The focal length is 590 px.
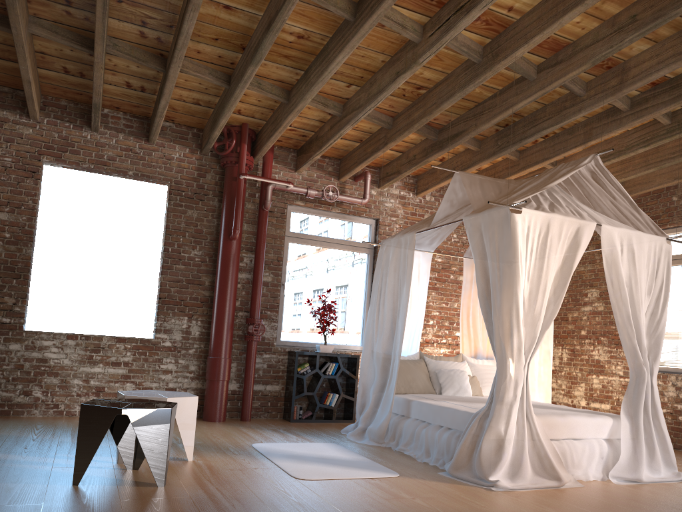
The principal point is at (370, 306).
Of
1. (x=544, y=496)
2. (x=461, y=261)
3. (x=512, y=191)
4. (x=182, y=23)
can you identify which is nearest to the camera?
(x=544, y=496)

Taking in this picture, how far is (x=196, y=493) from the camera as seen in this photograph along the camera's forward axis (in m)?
3.54

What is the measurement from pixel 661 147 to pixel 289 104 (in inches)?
166

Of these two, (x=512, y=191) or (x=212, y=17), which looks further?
(x=512, y=191)

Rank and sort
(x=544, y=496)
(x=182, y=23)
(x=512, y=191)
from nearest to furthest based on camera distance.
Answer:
(x=544, y=496) < (x=182, y=23) < (x=512, y=191)

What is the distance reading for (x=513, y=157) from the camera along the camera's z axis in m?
7.07

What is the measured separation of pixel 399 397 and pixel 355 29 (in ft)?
11.0

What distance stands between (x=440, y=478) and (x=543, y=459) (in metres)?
0.79

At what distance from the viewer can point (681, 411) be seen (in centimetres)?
688

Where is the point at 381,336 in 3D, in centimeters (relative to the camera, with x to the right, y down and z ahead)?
(12, 31, 611)

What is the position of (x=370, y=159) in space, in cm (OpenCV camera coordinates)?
(0, -172, 689)

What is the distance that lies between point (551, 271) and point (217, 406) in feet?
13.0

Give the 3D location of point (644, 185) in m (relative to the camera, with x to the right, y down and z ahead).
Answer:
(3.53, -1.57, 7.59)

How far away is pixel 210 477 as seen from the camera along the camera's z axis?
399 cm

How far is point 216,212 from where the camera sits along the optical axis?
6983mm

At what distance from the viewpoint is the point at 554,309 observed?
4.62 m

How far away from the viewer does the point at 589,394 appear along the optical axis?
8.15 m

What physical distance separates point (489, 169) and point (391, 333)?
295 cm

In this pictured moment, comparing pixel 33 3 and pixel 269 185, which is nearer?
pixel 33 3

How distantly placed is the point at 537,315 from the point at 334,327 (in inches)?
143

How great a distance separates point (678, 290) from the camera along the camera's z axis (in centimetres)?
717

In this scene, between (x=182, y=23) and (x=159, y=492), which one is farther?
(x=182, y=23)

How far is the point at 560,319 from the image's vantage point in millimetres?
8776
